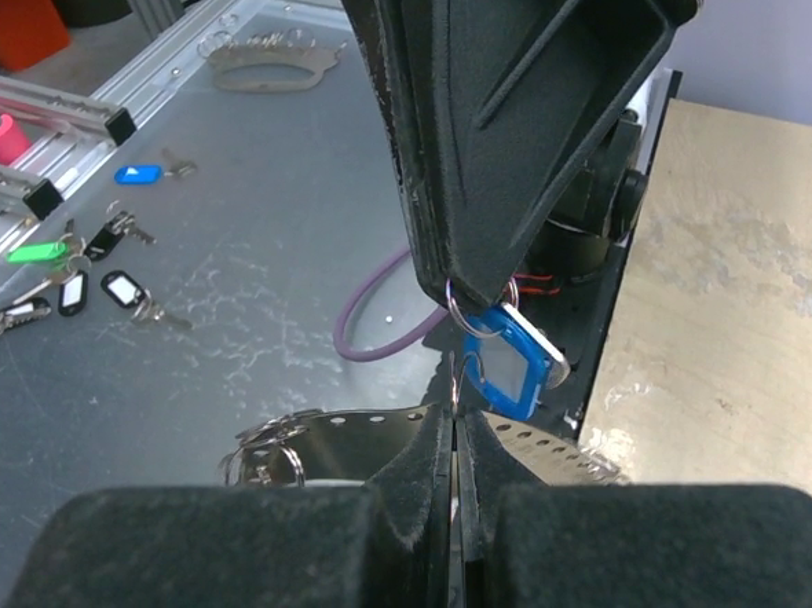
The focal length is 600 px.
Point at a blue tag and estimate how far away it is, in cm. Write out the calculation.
Pixel: (134, 175)
Opposite edges: (114, 175), (163, 175)
Size in pixels = 163 - 114 = 49 px
Real size ≈ 4.8 cm
Depth = focal length * real size / size in pixels = 600 * 4.8 / 49 = 58.8 cm
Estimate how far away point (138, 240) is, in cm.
52.7
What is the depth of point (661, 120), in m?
0.618
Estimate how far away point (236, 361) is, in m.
0.452
